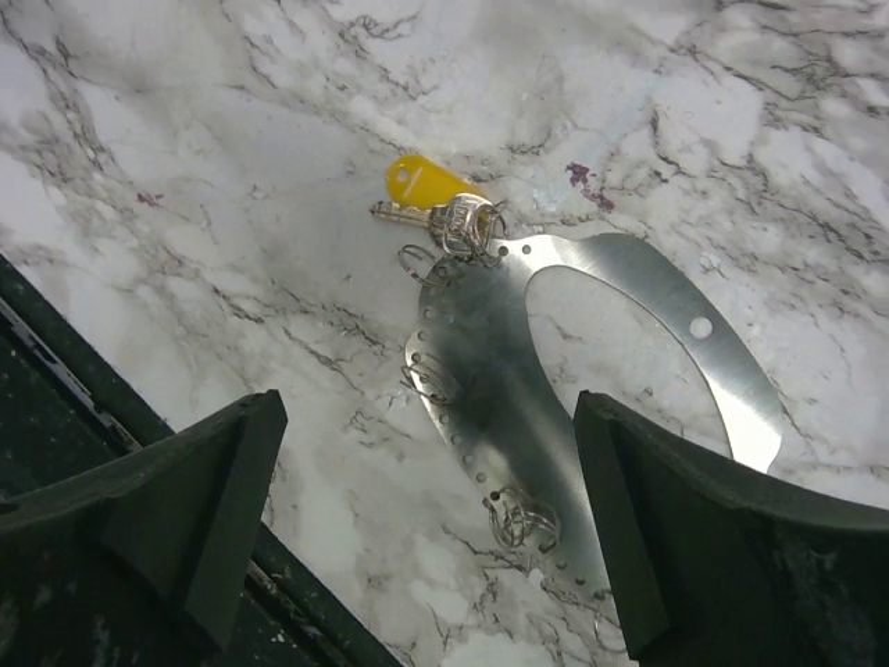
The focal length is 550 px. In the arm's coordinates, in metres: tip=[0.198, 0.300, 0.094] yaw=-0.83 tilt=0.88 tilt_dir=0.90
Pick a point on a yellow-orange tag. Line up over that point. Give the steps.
Yellow-orange tag: at (421, 184)
Where the gripper would land: (473, 383)
Gap right in the image ≈ -0.021 m
Gap up in the image ≈ 0.084 m
Image right, in the arm's axes = (cos(yaw), sin(yaw)) = (cos(-0.83), sin(-0.83)) = (0.675, -0.738)
Image up, in the arm's axes = (-sin(yaw), cos(yaw)) = (0.738, 0.675)
Move = gap right · image right + gap up · image up = -0.021 · (0.675, -0.738) + 0.084 · (0.738, 0.675) = (0.048, 0.072) m
New position = tip + move = (0.198, 0.300) + (0.048, 0.072) = (0.246, 0.372) m
Length of the move = √(0.048² + 0.072²) = 0.087 m
Lined up to begin with (within 0.02 m)? 0.087 ≥ 0.02, so no
